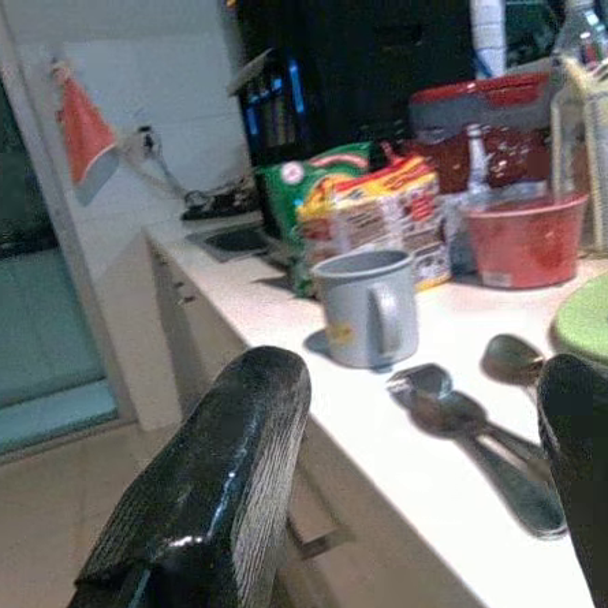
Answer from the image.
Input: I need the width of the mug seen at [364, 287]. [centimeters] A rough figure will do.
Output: 7cm.
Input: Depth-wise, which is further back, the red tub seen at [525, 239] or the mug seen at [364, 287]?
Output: The red tub.
